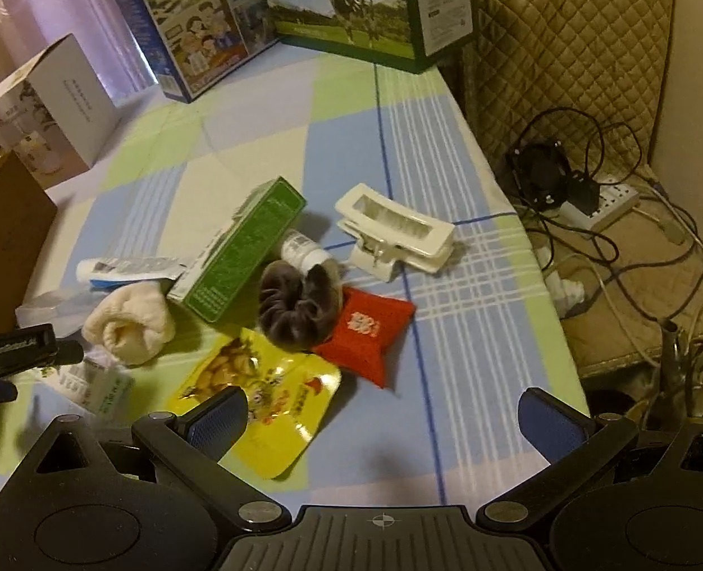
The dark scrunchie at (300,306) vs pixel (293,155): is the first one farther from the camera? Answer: No
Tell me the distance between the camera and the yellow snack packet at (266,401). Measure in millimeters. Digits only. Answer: 249
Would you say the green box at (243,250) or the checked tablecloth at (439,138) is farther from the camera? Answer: checked tablecloth
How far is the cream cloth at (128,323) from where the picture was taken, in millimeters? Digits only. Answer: 278
